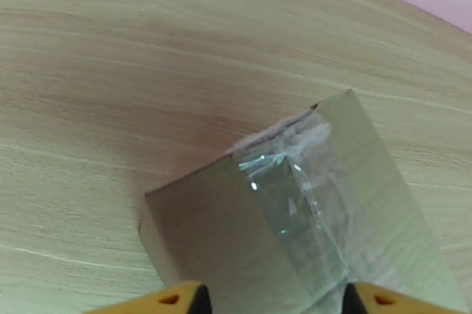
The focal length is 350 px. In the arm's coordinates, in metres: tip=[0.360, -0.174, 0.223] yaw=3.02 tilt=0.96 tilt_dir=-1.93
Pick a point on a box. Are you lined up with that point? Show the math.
Box: at (306, 210)
Going straight down, the gripper lands at: (234, 289)
Error right in the image ≈ 0.032 m
Error up in the image ≈ 0.037 m
Image right, in the arm's axes = (cos(yaw), sin(yaw)) = (cos(3.02), sin(3.02)) = (-0.993, 0.121)
Image up, in the arm's axes = (-sin(yaw), cos(yaw)) = (-0.121, -0.993)
Move = error right * image right + error up * image up = 0.032 * (-0.993, 0.121) + 0.037 * (-0.121, -0.993) = (-0.036, -0.033) m
Target = tip + move = (0.360, -0.174) + (-0.036, -0.033) = (0.324, -0.207) m
Length of the move = sqrt((-0.036)^2 + (-0.033)^2) = 0.049 m
Lined up (within 0.02 m)? 0.049 >= 0.02, so no
